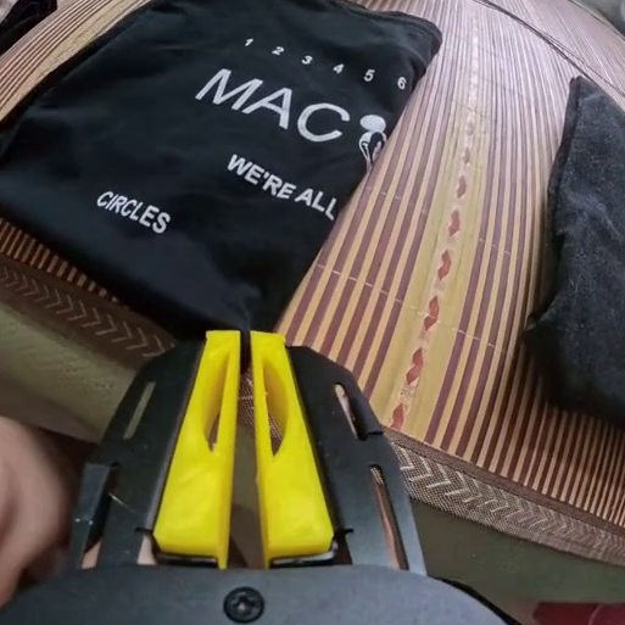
Please tell me the depth of the point at 539,400 as seen from the camera.
=> 0.227 m
From this vantage point, how far off is the point at 495,140?
=> 0.301 m
Do you think the point at 518,115 or the point at 464,381 is closer to the camera?
=> The point at 464,381
Camera distance of the point at 503,295?
=> 0.247 m
Nearer to camera: the point at 405,169, or the point at 427,483?
=> The point at 427,483
